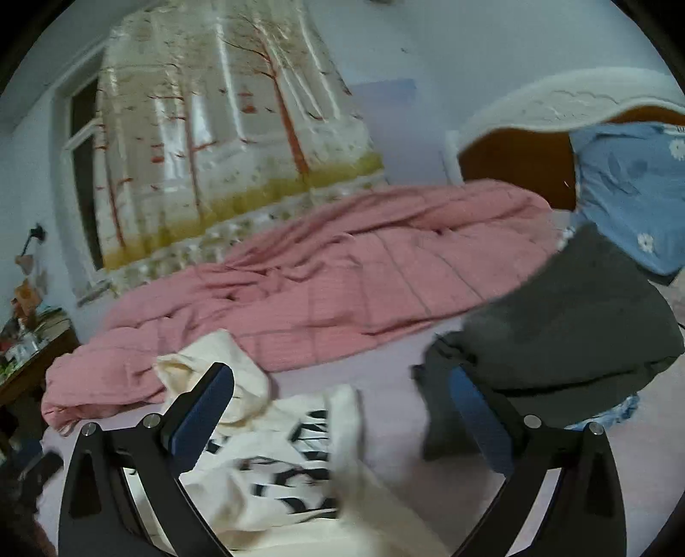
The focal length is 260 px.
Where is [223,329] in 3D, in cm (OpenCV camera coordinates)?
(-25.1, 8.5, 51.2)

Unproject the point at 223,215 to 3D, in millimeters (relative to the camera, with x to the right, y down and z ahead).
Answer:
(-475, -294, 953)

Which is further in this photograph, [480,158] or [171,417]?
[480,158]

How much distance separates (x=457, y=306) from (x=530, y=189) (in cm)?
70.1

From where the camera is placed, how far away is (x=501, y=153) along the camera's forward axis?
0.830 m

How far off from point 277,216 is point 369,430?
86.8 cm

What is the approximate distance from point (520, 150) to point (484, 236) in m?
0.548

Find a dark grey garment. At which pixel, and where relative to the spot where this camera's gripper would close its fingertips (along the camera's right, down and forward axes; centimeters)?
(557, 334), offset (17.2, 0.1, 2.8)

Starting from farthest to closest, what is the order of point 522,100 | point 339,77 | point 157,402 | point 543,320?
point 339,77, point 522,100, point 157,402, point 543,320

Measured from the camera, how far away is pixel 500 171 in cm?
87.5

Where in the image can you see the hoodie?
(278, 471)

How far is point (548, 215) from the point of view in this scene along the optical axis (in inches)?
19.44

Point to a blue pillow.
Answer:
(629, 193)

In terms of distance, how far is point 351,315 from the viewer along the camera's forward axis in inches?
18.83

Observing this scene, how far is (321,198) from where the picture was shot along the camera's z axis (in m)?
1.064

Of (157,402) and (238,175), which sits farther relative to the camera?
(238,175)

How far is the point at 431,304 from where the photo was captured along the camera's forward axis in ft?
1.544

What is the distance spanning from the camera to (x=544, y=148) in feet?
1.994

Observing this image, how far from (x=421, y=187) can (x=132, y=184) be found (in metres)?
1.106

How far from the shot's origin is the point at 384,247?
548 millimetres
